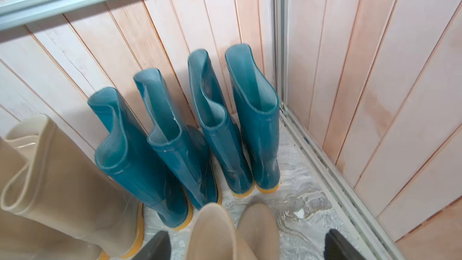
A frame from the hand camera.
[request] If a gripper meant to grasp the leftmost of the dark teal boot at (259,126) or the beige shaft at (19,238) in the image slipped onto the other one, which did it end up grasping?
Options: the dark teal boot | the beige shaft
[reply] the dark teal boot
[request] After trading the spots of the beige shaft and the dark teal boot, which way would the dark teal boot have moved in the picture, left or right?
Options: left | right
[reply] left
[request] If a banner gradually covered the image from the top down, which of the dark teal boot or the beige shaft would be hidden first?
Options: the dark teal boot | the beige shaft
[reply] the dark teal boot
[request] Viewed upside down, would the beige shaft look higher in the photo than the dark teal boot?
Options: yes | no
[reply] yes
